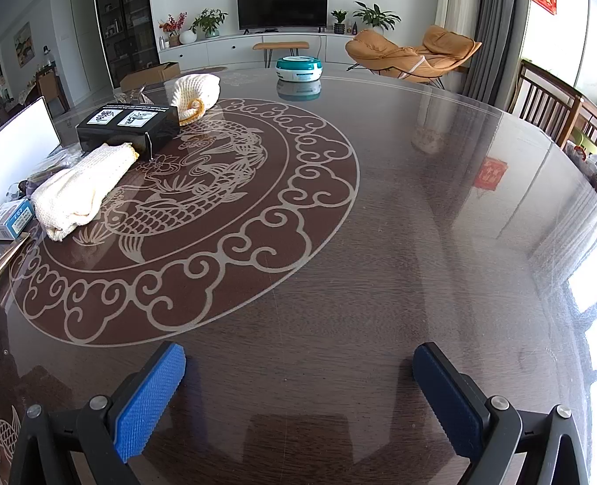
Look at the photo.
How far back from the lens is the teal round tin?
351 mm

Depth to the surface at [118, 333], please.
114 mm

Which is closer: the black box, the surface at [81, 223]?
the surface at [81, 223]

From this vantage point, how far off is the surface at [231, 65]?
2300 mm

